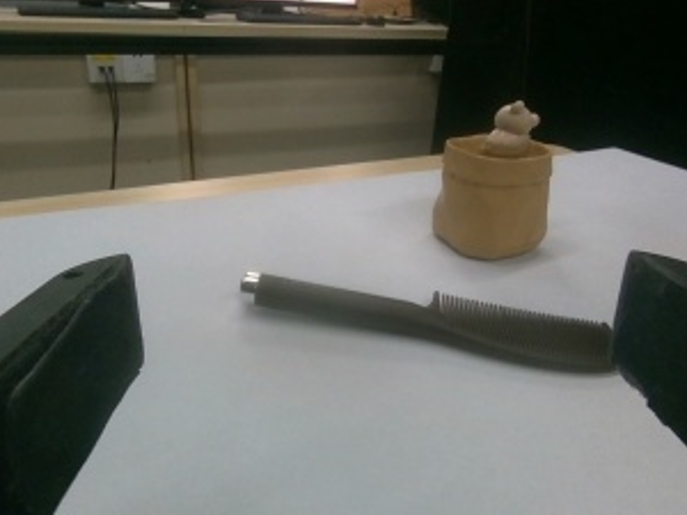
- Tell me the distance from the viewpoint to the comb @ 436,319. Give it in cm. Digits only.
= 27.7
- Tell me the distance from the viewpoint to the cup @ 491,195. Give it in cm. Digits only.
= 34.0
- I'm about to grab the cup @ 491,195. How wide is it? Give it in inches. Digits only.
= 3.1
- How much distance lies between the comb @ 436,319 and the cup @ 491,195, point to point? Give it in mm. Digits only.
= 110
